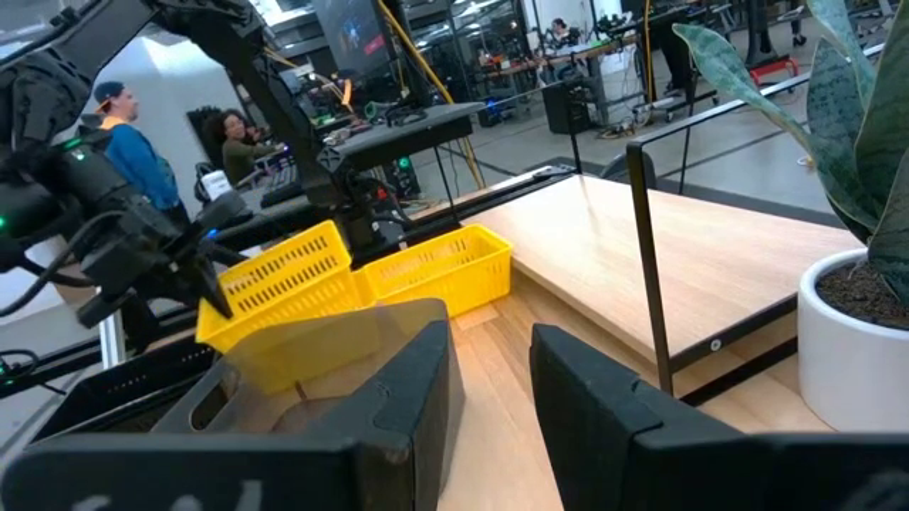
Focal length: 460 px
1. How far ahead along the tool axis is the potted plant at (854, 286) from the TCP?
0.121 m
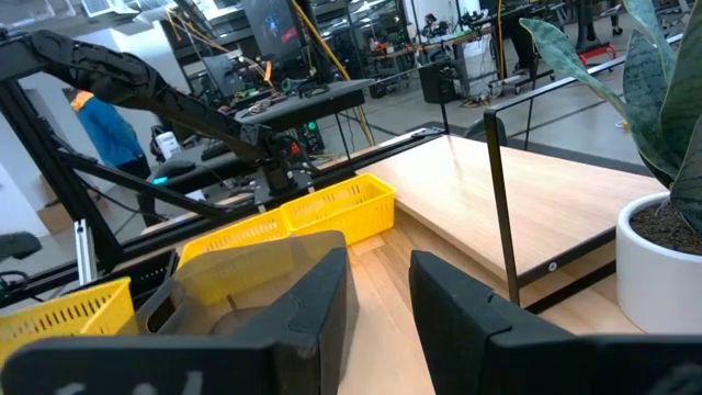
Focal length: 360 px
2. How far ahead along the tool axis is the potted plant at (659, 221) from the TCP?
0.121 m
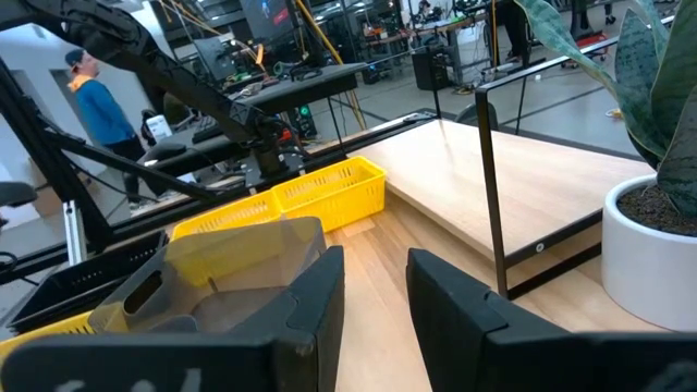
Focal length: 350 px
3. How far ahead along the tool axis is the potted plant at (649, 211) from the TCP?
0.118 m
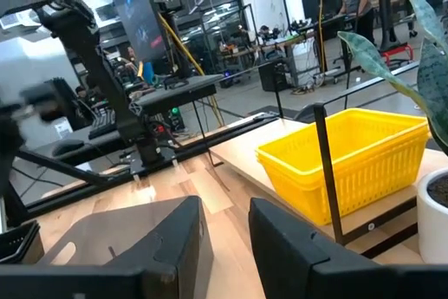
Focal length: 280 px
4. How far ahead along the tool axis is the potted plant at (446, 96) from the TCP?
0.134 m
